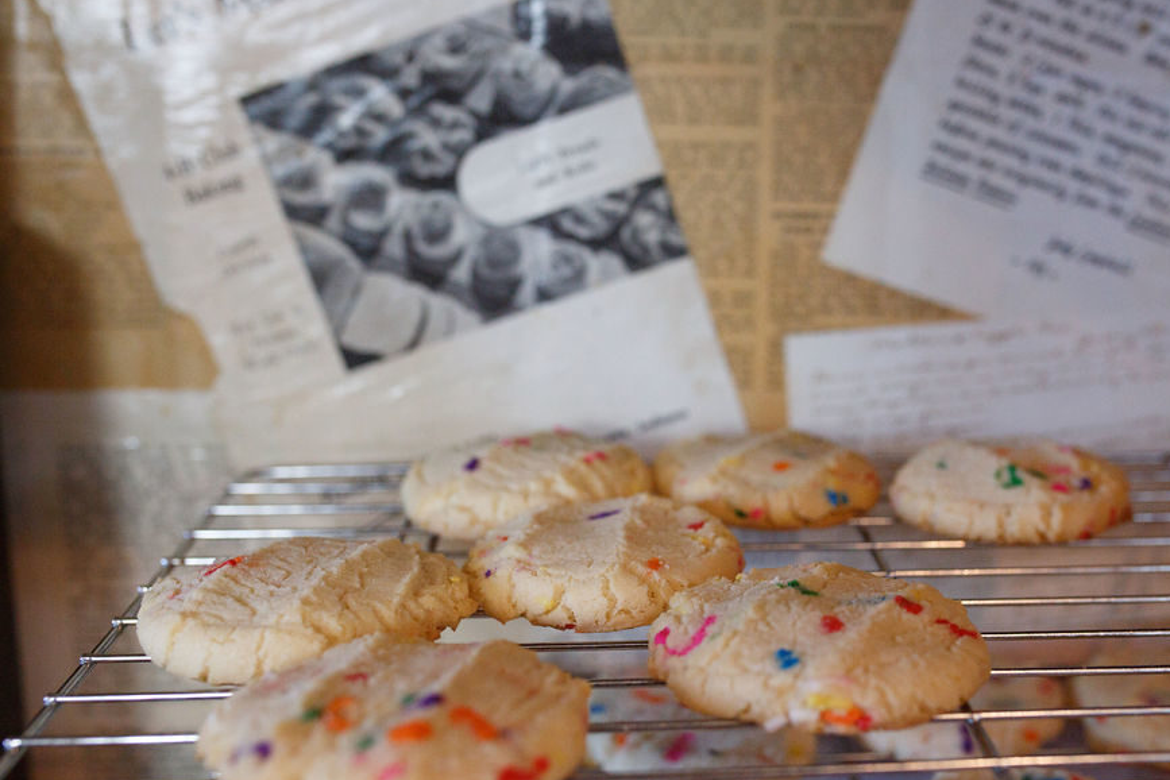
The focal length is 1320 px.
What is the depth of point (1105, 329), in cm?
47.4
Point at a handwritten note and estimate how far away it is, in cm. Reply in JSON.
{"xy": [1043, 381], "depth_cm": 47.7}
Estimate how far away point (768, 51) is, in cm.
44.1
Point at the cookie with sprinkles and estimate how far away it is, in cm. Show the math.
Pixel: (398, 738)
Edge pixels: (203, 759), (583, 722)
Size in pixels = √((583 − 203)² + (759 − 722)²) = 382 px
Physical size ≈ 8.4 cm
Distance from the camera = focal length × physical size ÷ size in pixels = 1320 × 8.4 ÷ 382 = 29.0 cm
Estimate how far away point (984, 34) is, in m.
0.446
